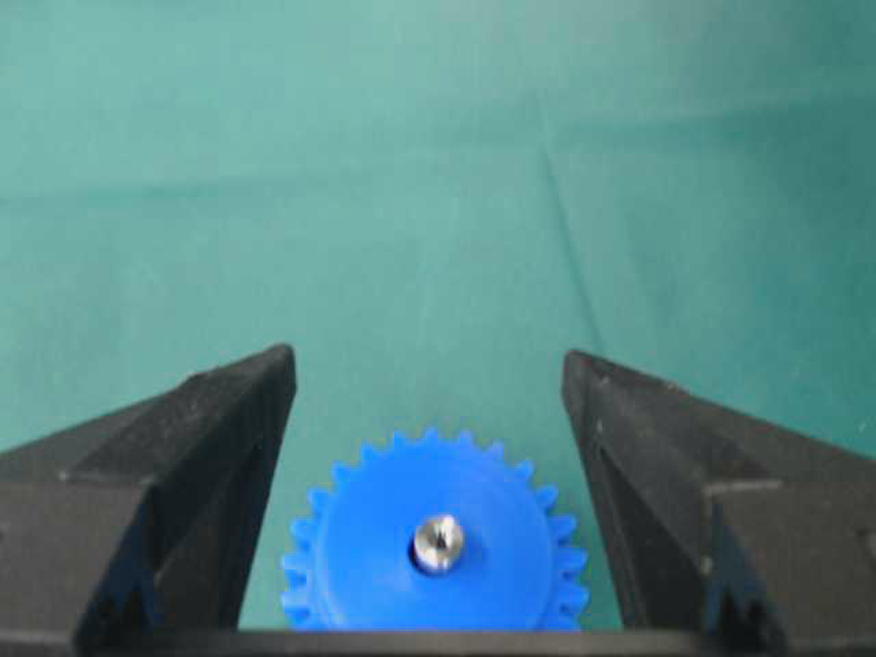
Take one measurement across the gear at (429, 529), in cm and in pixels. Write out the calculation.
True span ≈ 7.4 cm
Edge pixels: (292, 529), (574, 529)
Span in pixels = 574 - 292 = 282 px
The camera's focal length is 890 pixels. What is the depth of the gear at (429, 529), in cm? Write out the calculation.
Depth = focal length × true span / span in pixels = 890 × 7.4 / 282 = 23.4 cm
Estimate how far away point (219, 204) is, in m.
0.334
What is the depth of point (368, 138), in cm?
35.3
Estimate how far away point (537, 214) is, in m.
0.333
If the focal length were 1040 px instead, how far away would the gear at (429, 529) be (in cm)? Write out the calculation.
Depth = focal length × true span / span in pixels = 1040 × 7.4 / 282 = 27.3 cm
